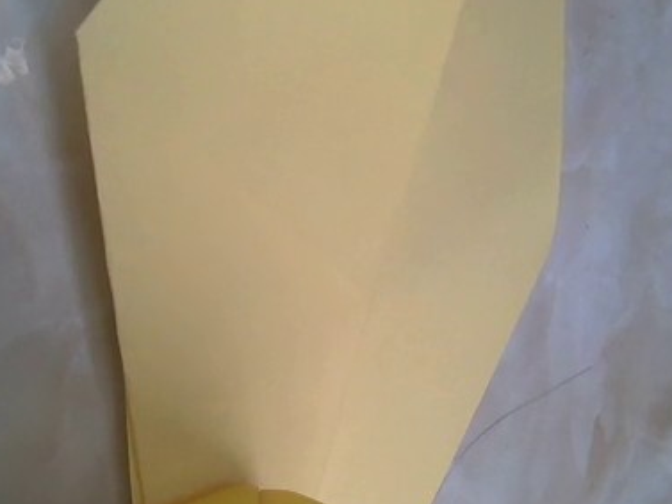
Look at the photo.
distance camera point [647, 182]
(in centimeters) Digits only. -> 17.1
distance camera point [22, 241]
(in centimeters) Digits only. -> 6.7
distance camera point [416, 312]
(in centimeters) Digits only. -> 11.5
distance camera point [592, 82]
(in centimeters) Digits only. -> 14.6
